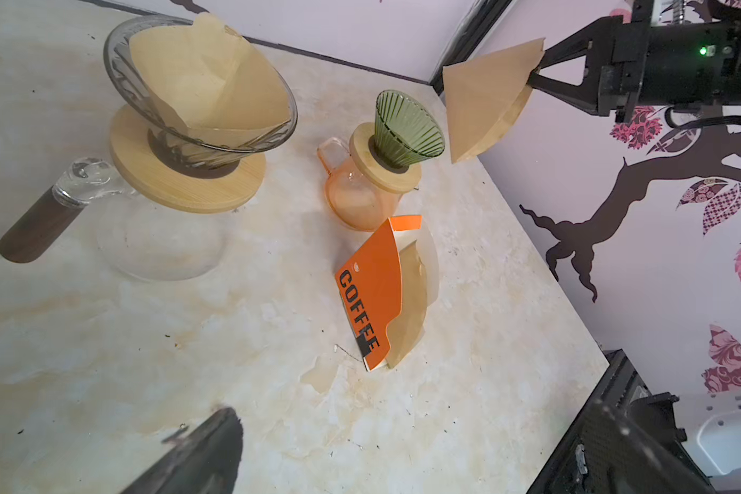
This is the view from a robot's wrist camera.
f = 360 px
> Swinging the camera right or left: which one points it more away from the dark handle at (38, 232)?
right
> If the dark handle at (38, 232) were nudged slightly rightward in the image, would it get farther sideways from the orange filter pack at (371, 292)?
no
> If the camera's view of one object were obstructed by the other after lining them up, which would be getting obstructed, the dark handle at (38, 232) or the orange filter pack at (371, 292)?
the orange filter pack
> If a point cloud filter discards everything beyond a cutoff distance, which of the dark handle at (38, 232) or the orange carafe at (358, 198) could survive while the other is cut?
the dark handle
